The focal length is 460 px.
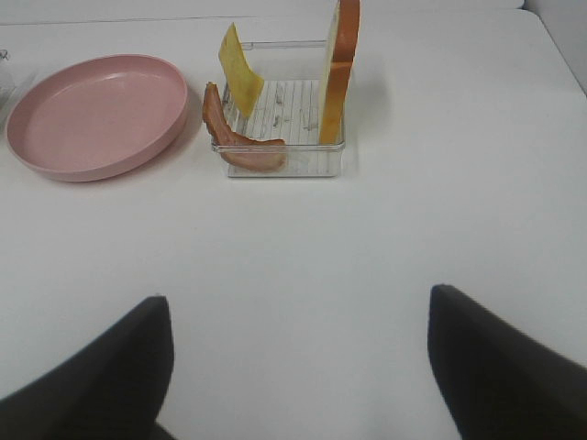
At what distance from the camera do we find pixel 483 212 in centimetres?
43.5

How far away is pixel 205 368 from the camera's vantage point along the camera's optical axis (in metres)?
0.353

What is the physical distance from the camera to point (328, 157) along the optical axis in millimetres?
453

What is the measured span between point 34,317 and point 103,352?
358 millimetres

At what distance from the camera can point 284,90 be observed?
1.877ft

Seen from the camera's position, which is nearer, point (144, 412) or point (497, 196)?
point (144, 412)

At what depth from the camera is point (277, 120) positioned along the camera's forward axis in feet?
1.762

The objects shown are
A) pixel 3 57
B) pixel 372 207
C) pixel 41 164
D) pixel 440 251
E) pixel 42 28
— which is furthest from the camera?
pixel 42 28

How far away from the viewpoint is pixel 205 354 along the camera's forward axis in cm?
36.1

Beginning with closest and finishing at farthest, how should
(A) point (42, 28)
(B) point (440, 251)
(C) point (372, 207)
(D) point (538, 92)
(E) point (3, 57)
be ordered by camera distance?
(B) point (440, 251)
(C) point (372, 207)
(D) point (538, 92)
(E) point (3, 57)
(A) point (42, 28)

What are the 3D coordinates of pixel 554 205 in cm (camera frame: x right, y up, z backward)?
(24.6, -0.2, -43.6)

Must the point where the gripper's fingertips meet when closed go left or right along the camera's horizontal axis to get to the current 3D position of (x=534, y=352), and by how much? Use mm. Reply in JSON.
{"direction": "right", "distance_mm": 43}

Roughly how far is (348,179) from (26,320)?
0.317m

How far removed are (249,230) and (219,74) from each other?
257 millimetres

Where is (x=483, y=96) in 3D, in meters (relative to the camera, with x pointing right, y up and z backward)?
(0.224, 0.126, -0.543)

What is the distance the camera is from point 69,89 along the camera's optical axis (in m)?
0.579

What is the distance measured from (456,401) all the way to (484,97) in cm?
50.6

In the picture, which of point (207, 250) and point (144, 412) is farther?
point (207, 250)

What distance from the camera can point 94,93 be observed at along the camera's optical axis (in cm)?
57.4

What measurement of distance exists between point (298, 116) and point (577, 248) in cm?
31.1

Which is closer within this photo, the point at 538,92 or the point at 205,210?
the point at 205,210

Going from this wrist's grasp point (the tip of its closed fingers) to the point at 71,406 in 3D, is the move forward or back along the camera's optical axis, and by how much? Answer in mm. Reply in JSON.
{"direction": "back", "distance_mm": 51}

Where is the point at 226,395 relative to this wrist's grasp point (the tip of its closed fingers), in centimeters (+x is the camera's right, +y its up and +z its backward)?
(-5.0, -11.0, -21.9)

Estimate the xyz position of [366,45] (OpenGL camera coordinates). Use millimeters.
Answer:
(99, 214, -623)

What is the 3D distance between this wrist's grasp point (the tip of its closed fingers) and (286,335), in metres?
0.257

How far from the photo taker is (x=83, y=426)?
7.0cm

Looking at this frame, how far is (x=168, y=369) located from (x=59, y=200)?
0.417 metres
